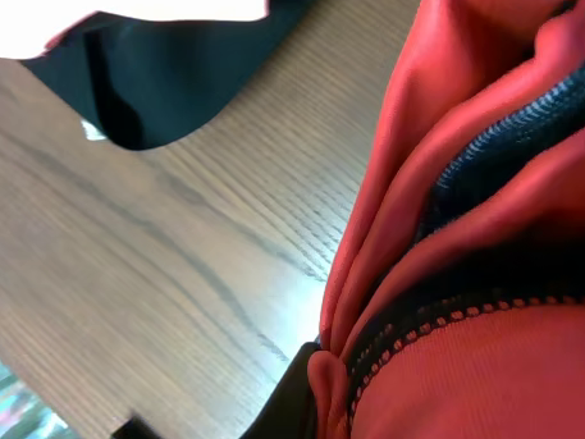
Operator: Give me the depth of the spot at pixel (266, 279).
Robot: 27.8 cm
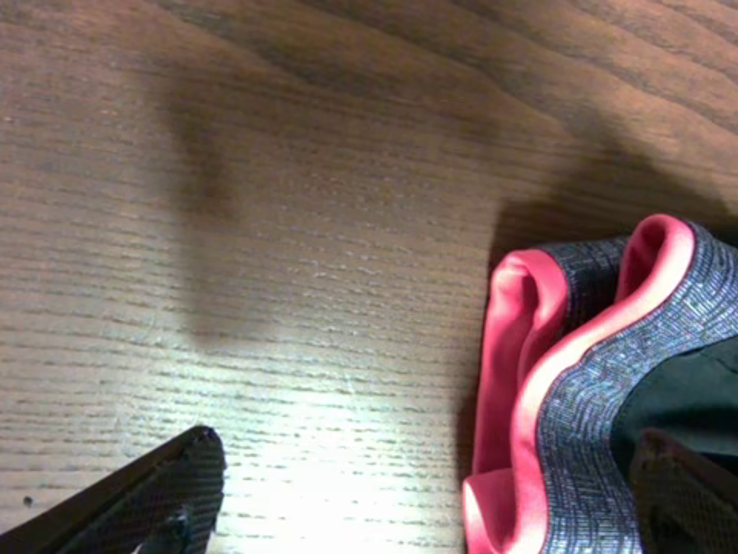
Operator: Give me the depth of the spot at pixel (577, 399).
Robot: 12.9 cm
